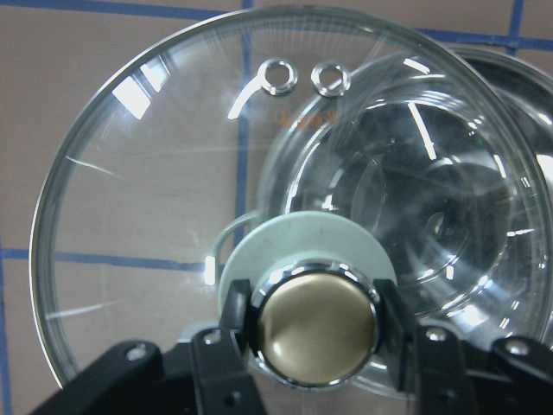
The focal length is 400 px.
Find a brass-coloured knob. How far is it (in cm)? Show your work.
Position in the image: (317, 332)
Edge pixels: (258, 329), (375, 329)
Apparent size = 375 - 258 = 117 px
Actual size ≈ 3.8 cm
Depth = focal length · actual size / apparent size = 400 · 3.8 / 117 = 13.0 cm
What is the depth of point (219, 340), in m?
0.109
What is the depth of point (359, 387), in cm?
26.5
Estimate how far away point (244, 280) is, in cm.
15.1
